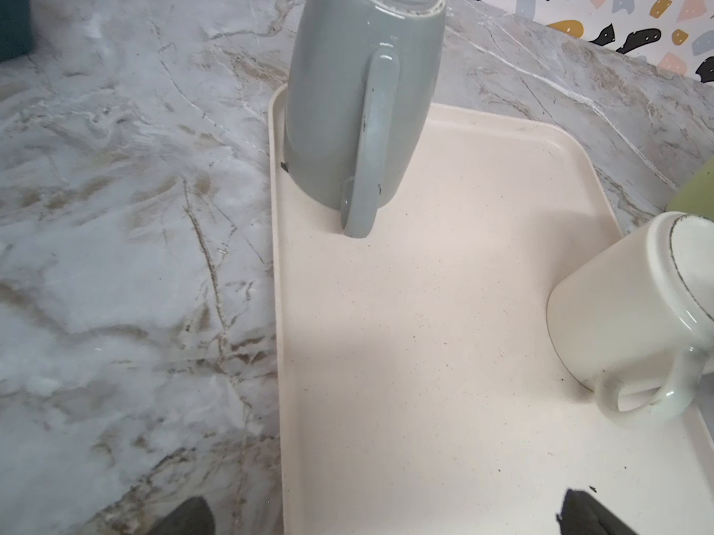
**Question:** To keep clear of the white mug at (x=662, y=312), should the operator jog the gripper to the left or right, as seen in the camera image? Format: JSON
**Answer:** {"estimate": "left"}

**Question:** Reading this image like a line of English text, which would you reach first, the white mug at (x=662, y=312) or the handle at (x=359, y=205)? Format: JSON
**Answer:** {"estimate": "the handle"}

